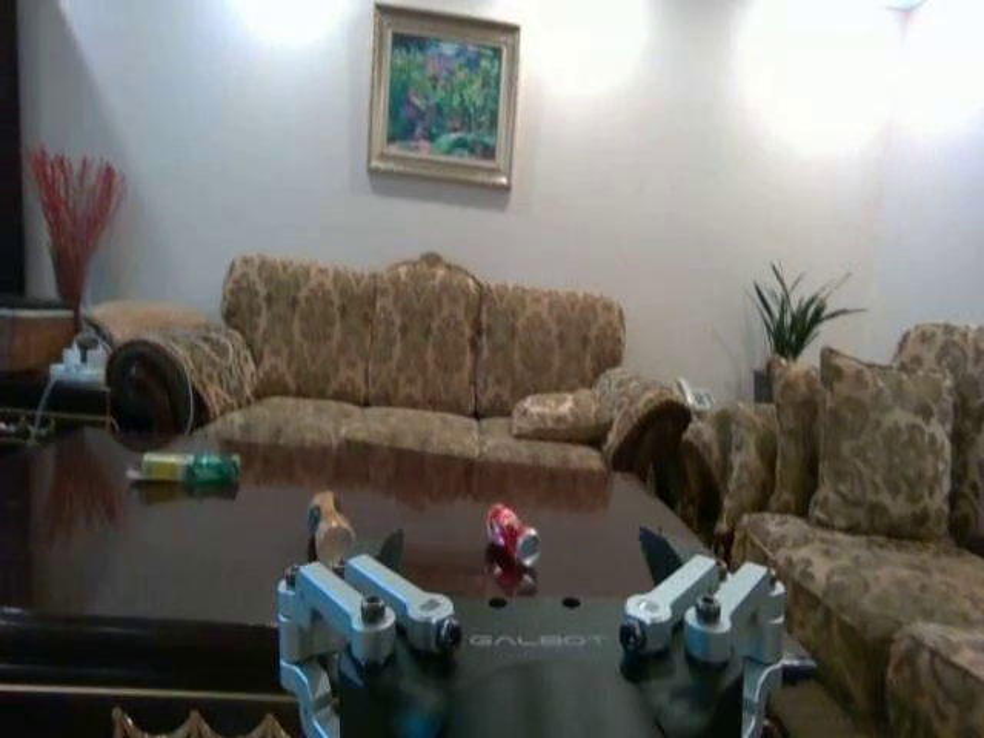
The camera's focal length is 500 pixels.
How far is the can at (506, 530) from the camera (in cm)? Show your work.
True size ~ 13.4 cm
Opposite edges: (487, 514), (537, 557)
Apparent size = sqrt((537 - 487)**2 + (557 - 514)**2) = 66 px
Distance from the camera = focal length * true size / apparent size = 500 * 13.4 / 66 = 101.5 cm
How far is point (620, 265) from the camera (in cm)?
289.9
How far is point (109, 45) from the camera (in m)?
2.637
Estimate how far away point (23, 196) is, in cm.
266.9
